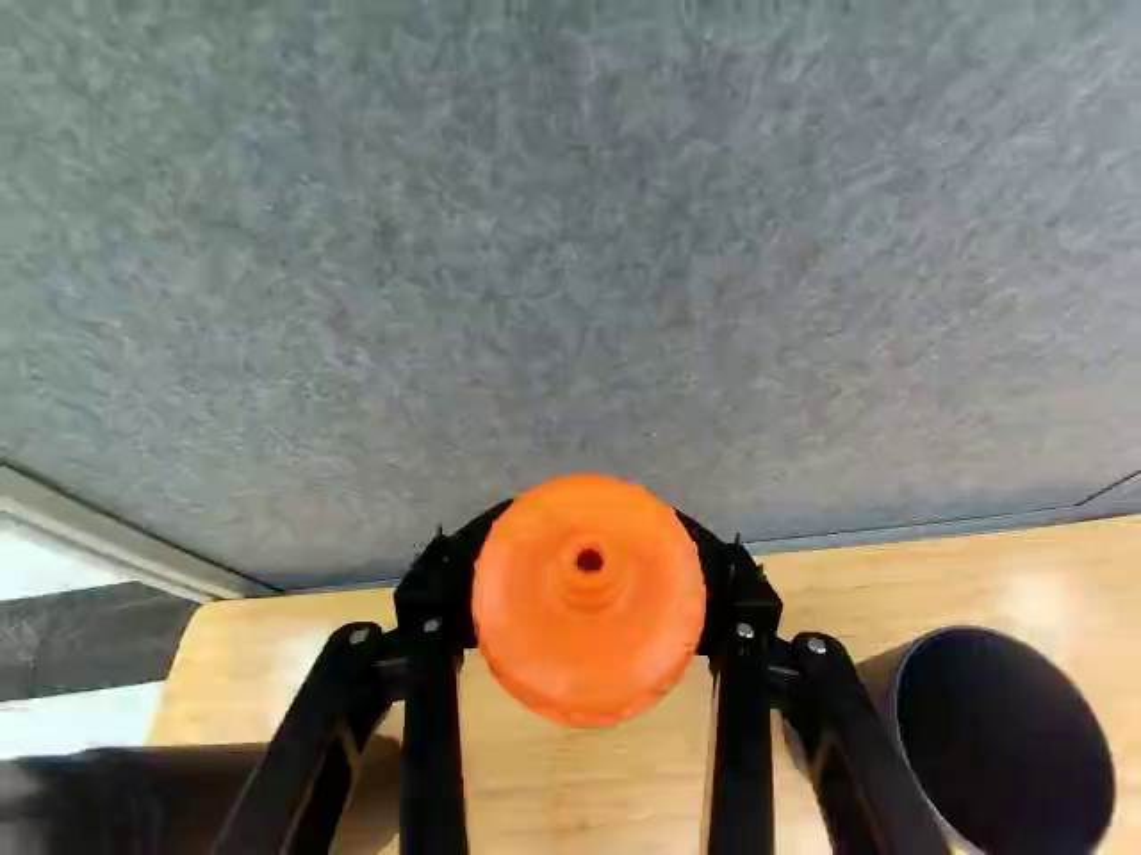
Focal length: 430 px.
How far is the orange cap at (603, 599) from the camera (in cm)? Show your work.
Actual span ≈ 6.5 cm
Edges: (473, 599), (705, 599)
Span in the image = 705 − 473 = 232 px
Depth = focal length × actual span / span in the image = 430 × 6.5 / 232 = 12.0 cm
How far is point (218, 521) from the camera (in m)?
0.296
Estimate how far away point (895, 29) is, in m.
0.108
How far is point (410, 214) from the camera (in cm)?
13.8
